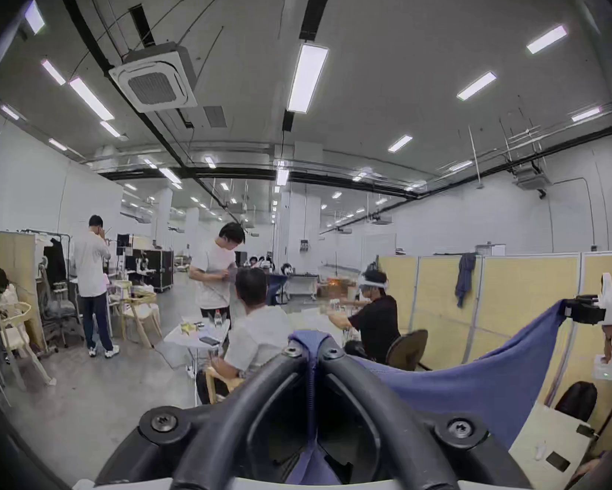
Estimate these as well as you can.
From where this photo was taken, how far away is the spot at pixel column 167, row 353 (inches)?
83.8 in
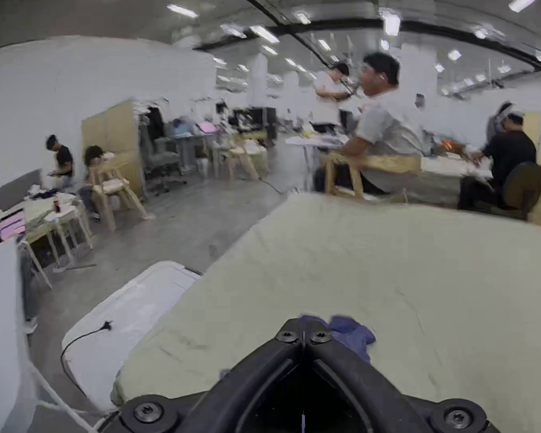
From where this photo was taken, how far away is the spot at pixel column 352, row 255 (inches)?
25.6 in
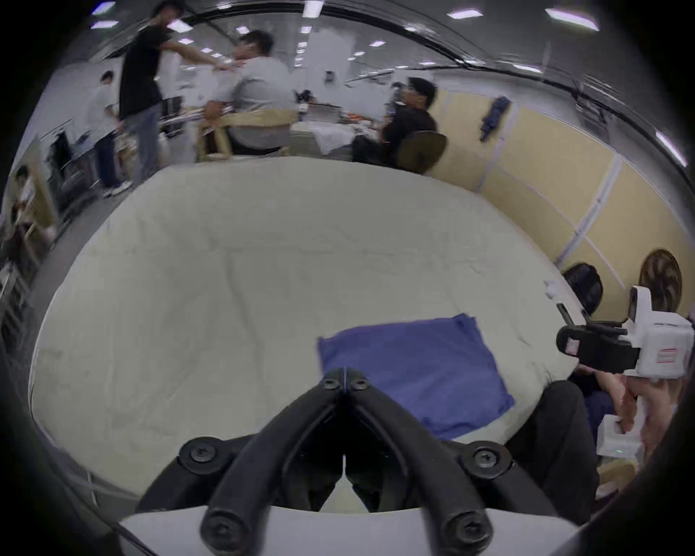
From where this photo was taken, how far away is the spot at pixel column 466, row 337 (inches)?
11.9 in
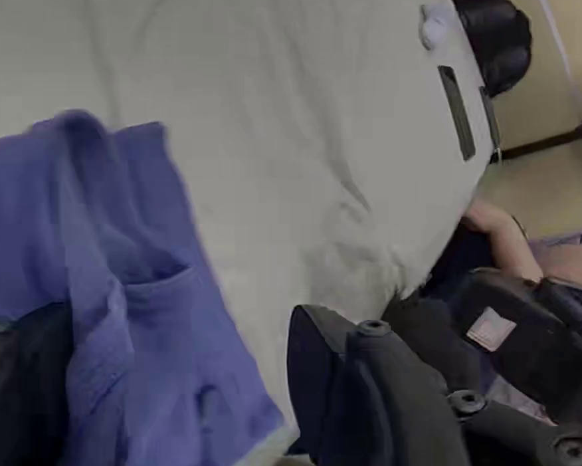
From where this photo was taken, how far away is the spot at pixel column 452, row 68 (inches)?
24.8 in
